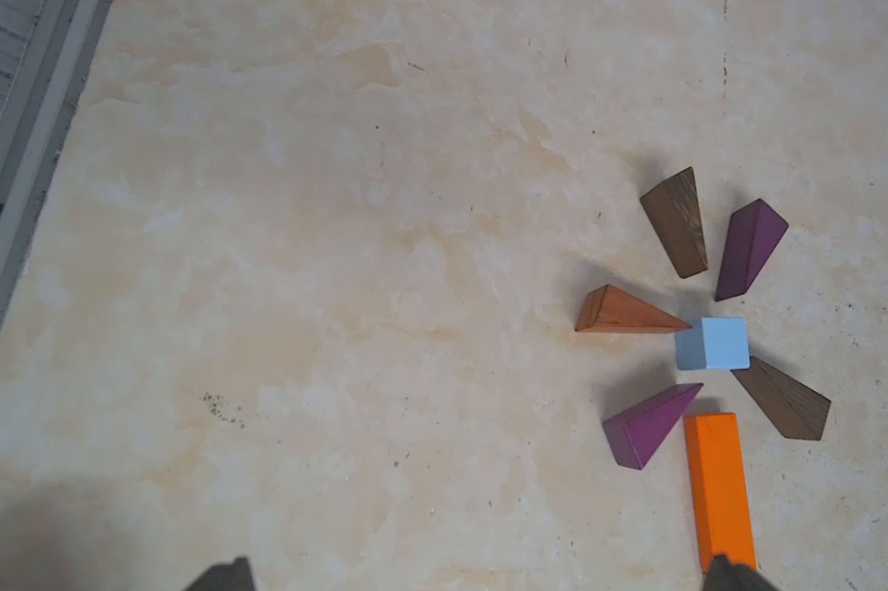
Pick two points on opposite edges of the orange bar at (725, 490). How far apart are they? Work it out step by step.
True size ≈ 3.3 cm
Edges: (693, 495), (746, 488)
Apparent size = √((746 − 693)² + (495 − 488)²) = 53 px
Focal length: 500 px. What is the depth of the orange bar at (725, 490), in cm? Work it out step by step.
Depth = focal length × true size ÷ apparent size = 500 × 3.3 ÷ 53 = 31.1 cm
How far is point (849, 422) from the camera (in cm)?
34.4
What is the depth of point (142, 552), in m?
0.255
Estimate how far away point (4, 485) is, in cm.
24.9
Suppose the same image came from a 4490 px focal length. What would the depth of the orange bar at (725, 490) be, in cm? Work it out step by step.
Depth = focal length × true size ÷ apparent size = 4490 × 3.3 ÷ 53 = 279.6 cm
